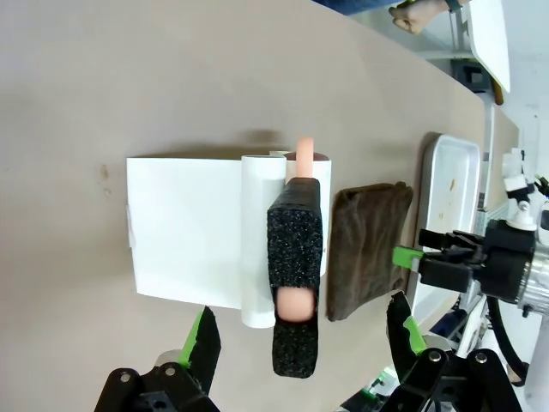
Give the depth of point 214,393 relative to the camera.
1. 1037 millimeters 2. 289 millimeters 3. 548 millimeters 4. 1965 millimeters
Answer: 2
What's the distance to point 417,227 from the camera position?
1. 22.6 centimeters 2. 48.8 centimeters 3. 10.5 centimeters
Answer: 2
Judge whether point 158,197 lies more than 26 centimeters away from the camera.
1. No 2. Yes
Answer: 1
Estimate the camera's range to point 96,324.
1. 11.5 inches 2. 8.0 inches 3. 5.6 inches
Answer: 2
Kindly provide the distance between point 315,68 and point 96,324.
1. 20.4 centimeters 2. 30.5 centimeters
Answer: 2
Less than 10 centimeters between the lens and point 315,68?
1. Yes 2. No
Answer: 2
